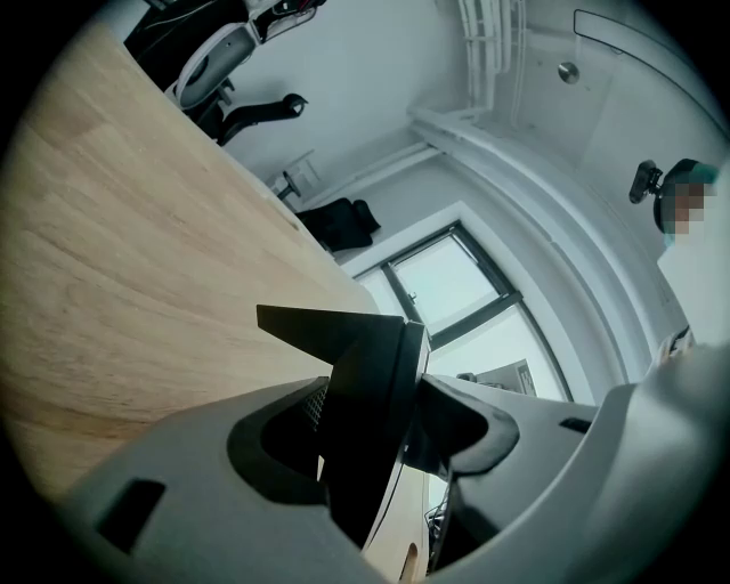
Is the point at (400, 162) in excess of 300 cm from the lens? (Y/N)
N
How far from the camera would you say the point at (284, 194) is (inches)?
roughly 42 in
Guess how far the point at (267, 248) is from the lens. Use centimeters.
roughly 25 cm
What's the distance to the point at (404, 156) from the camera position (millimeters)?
roughly 1545 mm
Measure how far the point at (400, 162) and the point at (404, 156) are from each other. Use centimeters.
roughly 12 cm
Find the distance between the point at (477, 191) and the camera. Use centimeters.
roughly 138 cm
